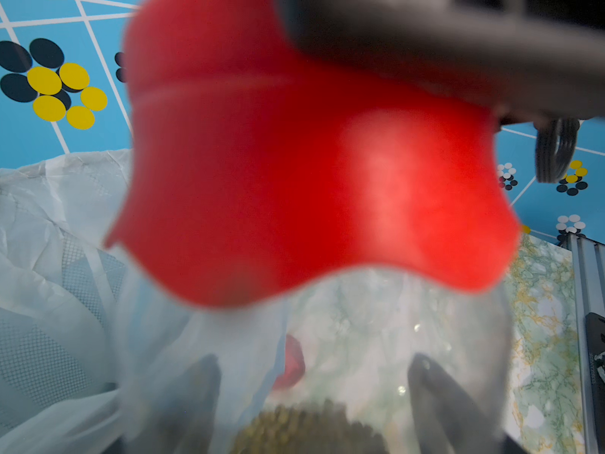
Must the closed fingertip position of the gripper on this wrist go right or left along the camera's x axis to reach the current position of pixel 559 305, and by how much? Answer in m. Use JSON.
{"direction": "right", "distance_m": 0.448}

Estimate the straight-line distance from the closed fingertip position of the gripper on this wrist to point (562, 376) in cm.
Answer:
47.9

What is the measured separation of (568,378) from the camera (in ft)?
1.179

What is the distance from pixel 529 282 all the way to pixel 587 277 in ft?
0.403

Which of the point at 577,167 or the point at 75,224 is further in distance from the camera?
the point at 577,167

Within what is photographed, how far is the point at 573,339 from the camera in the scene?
397mm

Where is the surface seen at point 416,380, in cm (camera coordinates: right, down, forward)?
(3.9, 4.8, 8.8)

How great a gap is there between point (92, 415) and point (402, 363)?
0.598ft

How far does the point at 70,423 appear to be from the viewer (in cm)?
10.0

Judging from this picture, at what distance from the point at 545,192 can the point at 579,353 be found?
1.077 feet

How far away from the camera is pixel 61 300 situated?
0.861ft

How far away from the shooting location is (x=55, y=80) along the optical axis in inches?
14.09

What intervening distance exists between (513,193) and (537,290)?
23.3 centimetres

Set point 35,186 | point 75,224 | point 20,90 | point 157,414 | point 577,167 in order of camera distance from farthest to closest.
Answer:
point 577,167
point 20,90
point 75,224
point 35,186
point 157,414

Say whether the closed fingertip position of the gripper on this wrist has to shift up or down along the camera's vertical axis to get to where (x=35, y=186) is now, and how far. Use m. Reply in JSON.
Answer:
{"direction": "up", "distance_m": 0.079}

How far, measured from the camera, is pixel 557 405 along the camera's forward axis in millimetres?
338

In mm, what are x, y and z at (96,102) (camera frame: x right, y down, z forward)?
(-324, -185, 400)

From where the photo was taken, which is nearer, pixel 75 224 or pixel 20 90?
pixel 75 224

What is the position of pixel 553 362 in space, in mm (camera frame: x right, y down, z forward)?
(372, 188, 374)

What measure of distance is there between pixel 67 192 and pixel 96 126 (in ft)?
0.814

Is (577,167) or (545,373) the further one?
(577,167)

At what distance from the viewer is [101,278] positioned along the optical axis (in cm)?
29.4

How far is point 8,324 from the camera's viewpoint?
228mm

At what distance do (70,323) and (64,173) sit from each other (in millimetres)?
147

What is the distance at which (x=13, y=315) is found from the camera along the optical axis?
230 millimetres

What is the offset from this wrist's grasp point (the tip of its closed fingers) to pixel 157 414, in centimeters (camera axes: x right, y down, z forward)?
(-3.9, -0.2, -3.2)

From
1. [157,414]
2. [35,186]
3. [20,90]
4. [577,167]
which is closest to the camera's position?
[157,414]
